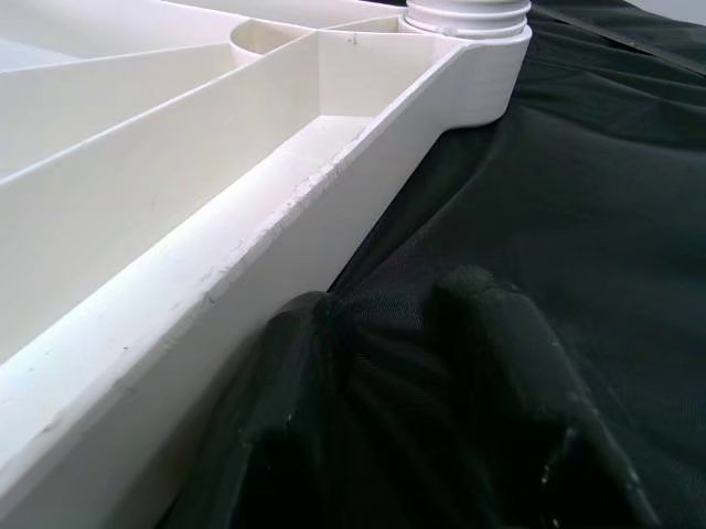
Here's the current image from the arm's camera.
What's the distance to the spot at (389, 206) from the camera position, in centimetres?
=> Roughly 15 centimeters.
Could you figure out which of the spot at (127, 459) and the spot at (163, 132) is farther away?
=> The spot at (163, 132).
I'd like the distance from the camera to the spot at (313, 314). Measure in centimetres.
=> Roughly 8 centimeters.
